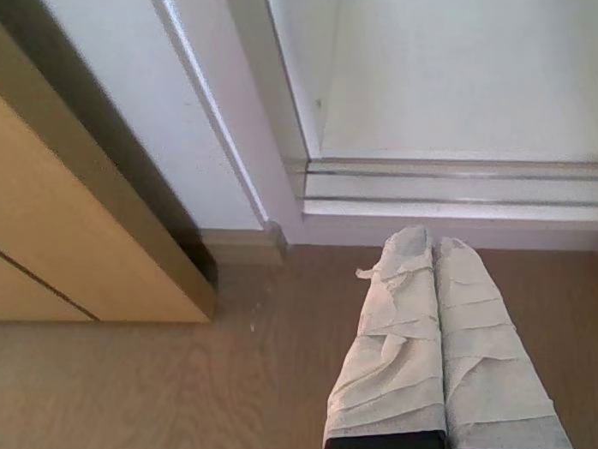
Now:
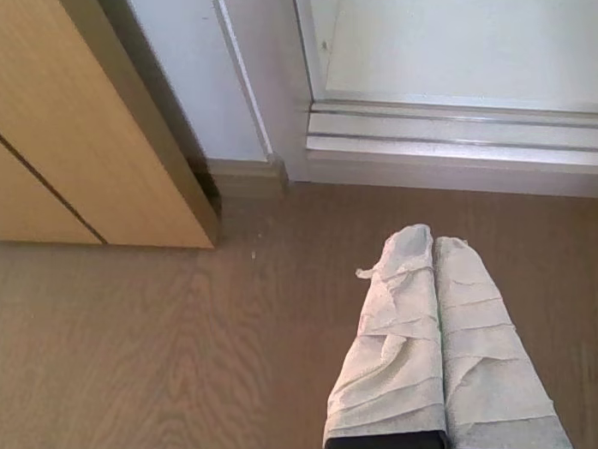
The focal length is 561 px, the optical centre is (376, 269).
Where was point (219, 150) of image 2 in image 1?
[211, 220]
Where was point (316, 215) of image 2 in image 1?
[317, 281]
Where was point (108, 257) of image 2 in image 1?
[101, 334]
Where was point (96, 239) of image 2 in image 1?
[85, 316]
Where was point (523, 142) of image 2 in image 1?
[531, 199]
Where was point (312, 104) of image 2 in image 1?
[308, 164]
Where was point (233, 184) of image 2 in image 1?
[229, 252]
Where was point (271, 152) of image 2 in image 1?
[266, 219]
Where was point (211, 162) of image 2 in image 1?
[203, 232]
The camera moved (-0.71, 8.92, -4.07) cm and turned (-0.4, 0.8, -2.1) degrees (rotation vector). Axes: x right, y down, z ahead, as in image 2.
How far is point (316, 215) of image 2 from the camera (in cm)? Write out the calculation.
Match in image 1: (317, 281)
Lens distortion: small
Without the rotation = (317, 281) rotated by (0.4, -0.8, 2.1) degrees = (309, 275)
Shift in y = 275 - 215 = 60 px
Pixels from centre = 275 - 269 = 6 px
Depth = (focal length × move down - pixels from centre × move ahead) / shift = (561 × 8.92 - 6 × (-4.07)) / 60 = (5004.12 - (-24.42)) / 60 = 5028.54 / 60 = 83.8 cm
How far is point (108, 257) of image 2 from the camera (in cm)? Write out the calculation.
Match in image 1: (101, 334)
Lens distortion: small
Without the rotation = (101, 334) rotated by (0.4, -0.8, 2.1) degrees = (89, 320)
Shift in y = 320 - 257 = 63 px
Pixels from centre = 320 - 269 = 51 px
Depth = (focal length × move down - pixels from centre × move ahead) / shift = (561 × 8.92 - 51 × (-4.07)) / 63 = (5004.12 - (-207.57)) / 63 = 5211.69 / 63 = 82.7 cm
